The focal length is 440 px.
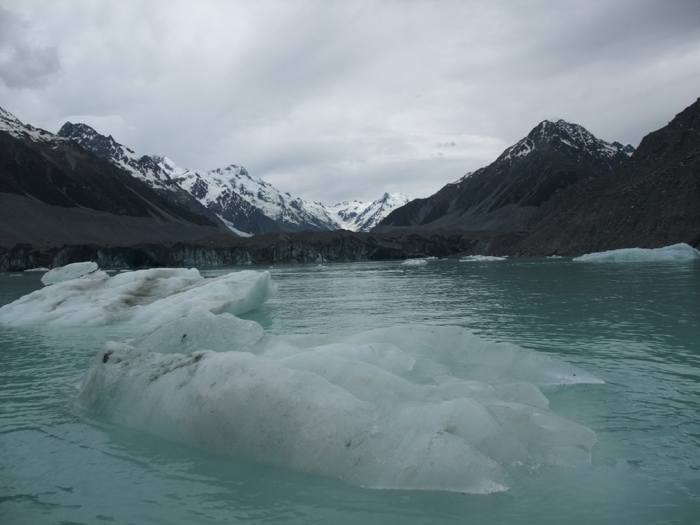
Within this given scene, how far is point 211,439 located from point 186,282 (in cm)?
1482

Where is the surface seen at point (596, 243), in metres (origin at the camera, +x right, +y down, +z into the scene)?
(32.99, -2.46, 58.83)

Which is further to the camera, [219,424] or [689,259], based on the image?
[689,259]

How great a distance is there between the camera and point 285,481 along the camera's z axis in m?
4.08

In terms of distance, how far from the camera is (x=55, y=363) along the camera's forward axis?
29.8 feet

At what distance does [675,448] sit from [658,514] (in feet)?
4.49

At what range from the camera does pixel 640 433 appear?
15.6ft

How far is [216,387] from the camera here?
5036 millimetres

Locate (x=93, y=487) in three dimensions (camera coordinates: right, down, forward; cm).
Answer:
(-239, 210, 409)

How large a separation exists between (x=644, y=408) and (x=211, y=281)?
15.7m

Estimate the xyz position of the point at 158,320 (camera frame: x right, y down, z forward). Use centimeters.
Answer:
(-599, 181, 1372)

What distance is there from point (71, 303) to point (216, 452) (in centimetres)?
1411

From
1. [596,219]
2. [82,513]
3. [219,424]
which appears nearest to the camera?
[82,513]

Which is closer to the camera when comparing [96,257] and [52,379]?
[52,379]

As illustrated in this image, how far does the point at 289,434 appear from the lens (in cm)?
445

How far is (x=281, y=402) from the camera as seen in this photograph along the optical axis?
4.64 metres

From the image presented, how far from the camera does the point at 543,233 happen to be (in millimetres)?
71795

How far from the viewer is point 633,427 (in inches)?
194

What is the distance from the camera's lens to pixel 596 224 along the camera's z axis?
2386 inches

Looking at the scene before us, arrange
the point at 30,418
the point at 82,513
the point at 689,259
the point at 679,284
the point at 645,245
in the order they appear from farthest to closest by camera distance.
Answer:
1. the point at 645,245
2. the point at 689,259
3. the point at 679,284
4. the point at 30,418
5. the point at 82,513

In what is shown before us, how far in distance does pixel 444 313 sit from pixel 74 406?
36.0 ft

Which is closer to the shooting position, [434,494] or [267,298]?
[434,494]

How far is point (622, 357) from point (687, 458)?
4.16m
